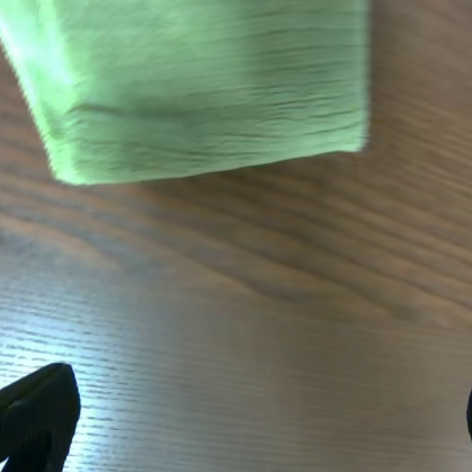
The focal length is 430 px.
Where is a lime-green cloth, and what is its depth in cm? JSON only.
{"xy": [180, 87], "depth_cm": 19.1}
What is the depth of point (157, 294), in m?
0.228
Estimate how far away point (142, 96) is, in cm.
18.8
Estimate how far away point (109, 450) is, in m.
0.227
